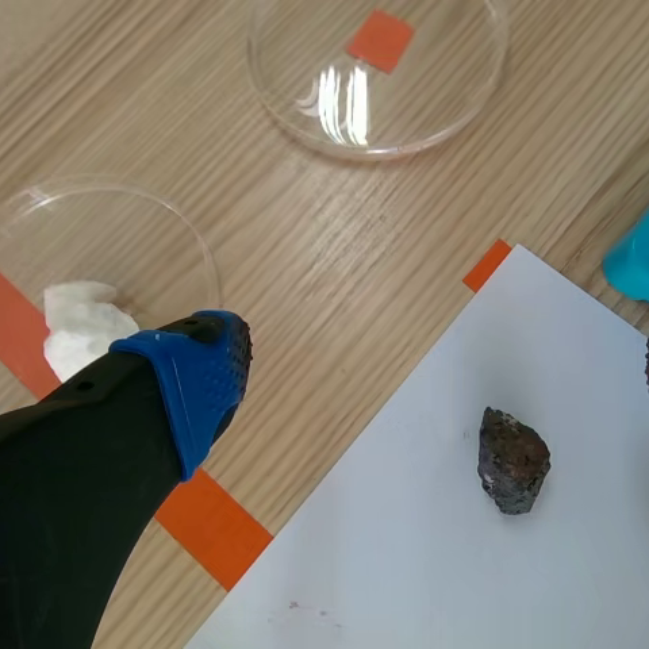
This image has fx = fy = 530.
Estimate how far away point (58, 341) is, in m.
0.16
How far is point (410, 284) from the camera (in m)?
0.17
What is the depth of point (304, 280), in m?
0.17
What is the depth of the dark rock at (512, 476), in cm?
14.9
